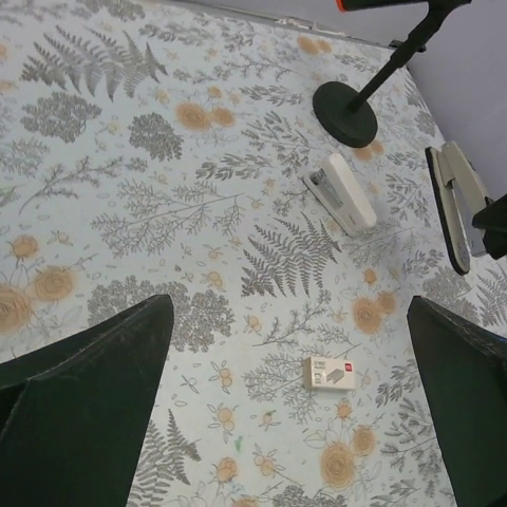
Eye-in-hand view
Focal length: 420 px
The small white box seen at (322,372) lies roughly 0.290m from the fingertips.
